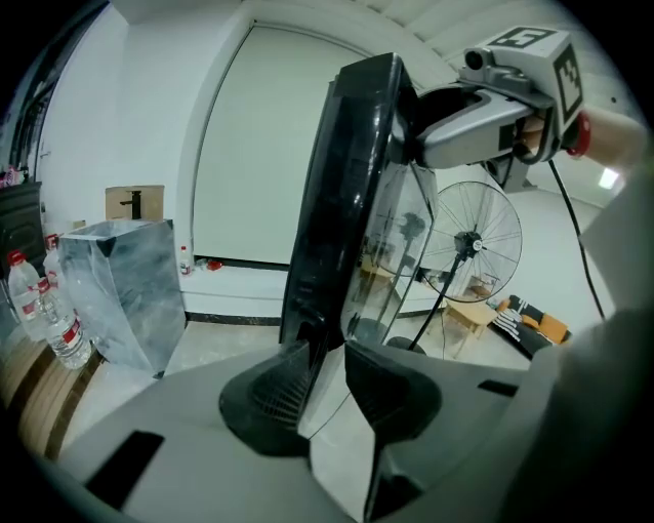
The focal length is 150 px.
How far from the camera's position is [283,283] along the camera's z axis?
48.45 inches

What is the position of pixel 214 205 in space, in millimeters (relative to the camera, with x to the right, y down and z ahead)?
(-815, -410, 946)

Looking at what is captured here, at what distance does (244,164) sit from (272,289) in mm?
937

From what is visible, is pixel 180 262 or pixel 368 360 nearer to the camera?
pixel 368 360

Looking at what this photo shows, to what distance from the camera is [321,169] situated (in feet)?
0.267

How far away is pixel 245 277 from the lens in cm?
115.6

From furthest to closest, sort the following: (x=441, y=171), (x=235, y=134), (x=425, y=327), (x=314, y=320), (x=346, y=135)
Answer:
1. (x=441, y=171)
2. (x=425, y=327)
3. (x=235, y=134)
4. (x=314, y=320)
5. (x=346, y=135)

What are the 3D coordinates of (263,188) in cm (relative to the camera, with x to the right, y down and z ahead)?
(-45.6, -53.4, 101.8)

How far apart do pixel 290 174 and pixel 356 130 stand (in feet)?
3.790

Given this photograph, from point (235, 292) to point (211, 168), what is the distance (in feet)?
3.016

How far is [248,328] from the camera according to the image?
3.728 feet

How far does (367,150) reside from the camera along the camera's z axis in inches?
2.87

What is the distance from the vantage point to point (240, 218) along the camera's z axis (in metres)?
1.043

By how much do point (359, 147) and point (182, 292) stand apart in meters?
1.392

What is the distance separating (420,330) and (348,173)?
1.473 metres

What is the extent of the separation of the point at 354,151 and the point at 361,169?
0.038ft

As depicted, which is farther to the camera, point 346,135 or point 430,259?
point 430,259

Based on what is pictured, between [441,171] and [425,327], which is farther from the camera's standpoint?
[441,171]

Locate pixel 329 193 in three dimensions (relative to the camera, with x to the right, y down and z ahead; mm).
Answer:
(1, -38, 83)

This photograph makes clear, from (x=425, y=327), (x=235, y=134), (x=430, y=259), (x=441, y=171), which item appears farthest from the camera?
(x=430, y=259)

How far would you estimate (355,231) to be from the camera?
84mm

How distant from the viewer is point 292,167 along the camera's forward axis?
1.022 m

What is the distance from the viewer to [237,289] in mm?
1028
